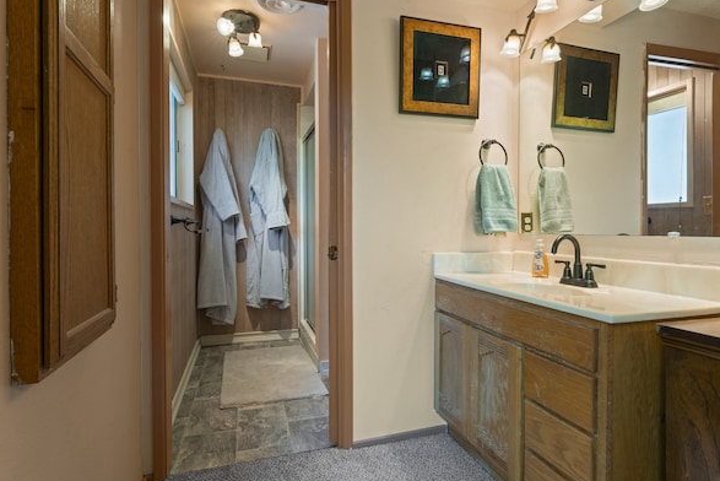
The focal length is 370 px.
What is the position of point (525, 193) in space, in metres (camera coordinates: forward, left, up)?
(2.05, -0.92, 0.26)

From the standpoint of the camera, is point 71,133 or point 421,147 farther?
point 421,147

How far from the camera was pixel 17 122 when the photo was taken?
2.09ft

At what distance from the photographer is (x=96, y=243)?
3.08ft

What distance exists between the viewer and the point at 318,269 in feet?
9.29

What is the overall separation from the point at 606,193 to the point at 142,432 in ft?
7.42

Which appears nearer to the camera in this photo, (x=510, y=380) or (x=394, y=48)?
(x=510, y=380)

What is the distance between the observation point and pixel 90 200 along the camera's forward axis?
0.90 meters

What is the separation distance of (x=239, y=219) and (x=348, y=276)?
1.82m

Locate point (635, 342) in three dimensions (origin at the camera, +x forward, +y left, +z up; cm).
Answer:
(105, -78, -29)

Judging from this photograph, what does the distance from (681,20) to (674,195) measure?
646 millimetres

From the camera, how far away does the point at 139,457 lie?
1.52 metres

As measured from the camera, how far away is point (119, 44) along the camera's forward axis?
1257 mm

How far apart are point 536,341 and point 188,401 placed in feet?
6.74

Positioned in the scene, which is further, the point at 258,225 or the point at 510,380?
the point at 258,225

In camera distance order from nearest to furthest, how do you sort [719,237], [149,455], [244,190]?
[719,237]
[149,455]
[244,190]

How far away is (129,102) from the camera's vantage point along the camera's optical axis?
1382mm

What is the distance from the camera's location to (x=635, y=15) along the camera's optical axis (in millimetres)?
1492

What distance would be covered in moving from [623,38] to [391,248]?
133 centimetres

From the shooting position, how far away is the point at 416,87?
6.10ft

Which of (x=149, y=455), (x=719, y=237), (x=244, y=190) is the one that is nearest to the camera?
(x=719, y=237)

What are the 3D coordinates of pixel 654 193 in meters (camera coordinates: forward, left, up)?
(1.44, -1.14, 0.18)

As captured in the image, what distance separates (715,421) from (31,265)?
148cm
